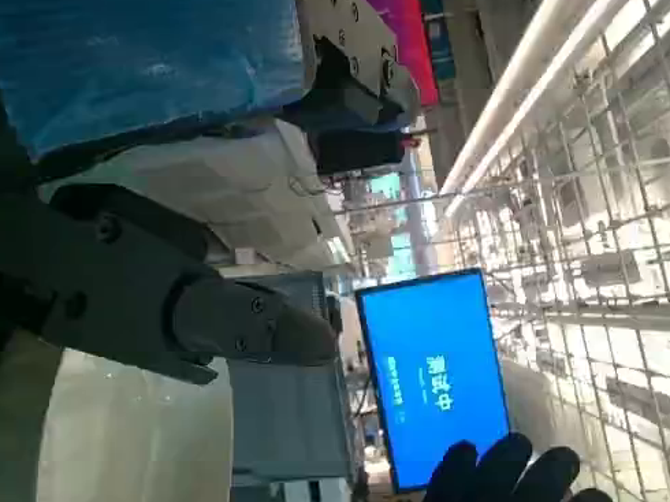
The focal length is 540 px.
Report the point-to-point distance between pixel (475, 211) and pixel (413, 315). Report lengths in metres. around 4.72 m
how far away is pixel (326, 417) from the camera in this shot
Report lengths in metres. around 1.09 m
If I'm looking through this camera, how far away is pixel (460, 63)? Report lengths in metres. around 5.45 m
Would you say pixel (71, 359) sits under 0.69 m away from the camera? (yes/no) yes
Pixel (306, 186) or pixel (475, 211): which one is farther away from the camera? pixel (475, 211)
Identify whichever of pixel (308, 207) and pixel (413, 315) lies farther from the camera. pixel (308, 207)
